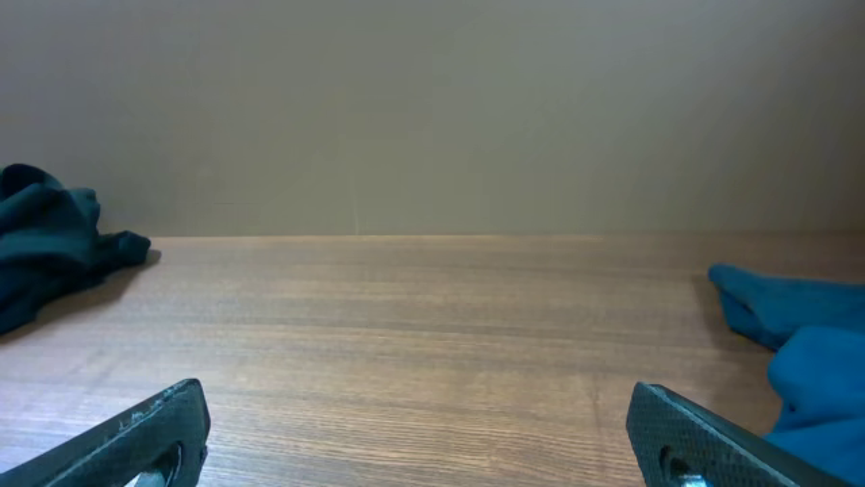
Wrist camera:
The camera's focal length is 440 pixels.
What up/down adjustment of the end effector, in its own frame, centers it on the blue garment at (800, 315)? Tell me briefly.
Go 12.0cm down.
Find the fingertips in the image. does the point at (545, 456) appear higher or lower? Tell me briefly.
The point at (545, 456) is lower in the image.
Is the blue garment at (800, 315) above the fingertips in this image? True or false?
True.
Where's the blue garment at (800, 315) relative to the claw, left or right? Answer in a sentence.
To bring the tool in line with the blue garment at (800, 315), nudge it right.
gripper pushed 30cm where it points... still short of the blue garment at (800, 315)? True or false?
False.
